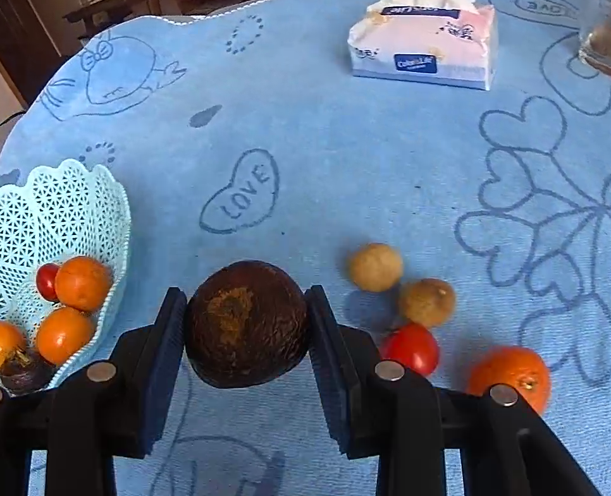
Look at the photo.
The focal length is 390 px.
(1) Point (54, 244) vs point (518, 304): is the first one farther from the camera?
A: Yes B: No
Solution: A
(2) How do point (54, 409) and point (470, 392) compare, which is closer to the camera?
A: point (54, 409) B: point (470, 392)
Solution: A
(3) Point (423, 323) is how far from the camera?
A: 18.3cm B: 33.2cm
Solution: A
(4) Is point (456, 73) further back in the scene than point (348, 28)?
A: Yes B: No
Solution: B
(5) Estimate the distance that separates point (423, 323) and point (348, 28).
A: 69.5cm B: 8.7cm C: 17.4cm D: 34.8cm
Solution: D
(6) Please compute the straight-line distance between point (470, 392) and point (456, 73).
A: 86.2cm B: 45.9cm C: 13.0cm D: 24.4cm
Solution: D
